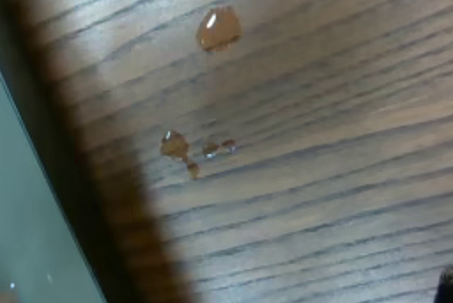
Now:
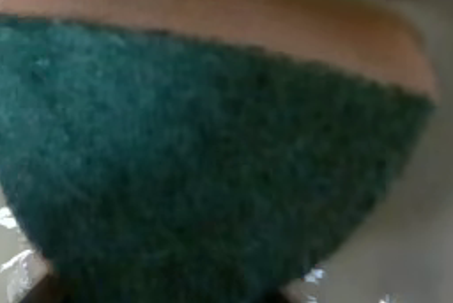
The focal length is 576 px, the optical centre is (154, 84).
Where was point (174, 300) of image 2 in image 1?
out of view
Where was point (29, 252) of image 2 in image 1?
out of view
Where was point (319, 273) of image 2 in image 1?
out of view
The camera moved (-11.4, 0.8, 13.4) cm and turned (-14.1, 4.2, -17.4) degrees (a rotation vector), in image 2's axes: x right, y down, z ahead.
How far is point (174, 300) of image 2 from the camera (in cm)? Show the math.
Same point in image 1: out of view, so can't triangulate
Estimated depth ≈ 7.8 cm
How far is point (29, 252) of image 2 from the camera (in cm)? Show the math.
Same point in image 1: out of view, so can't triangulate
Estimated depth ≈ 11.1 cm
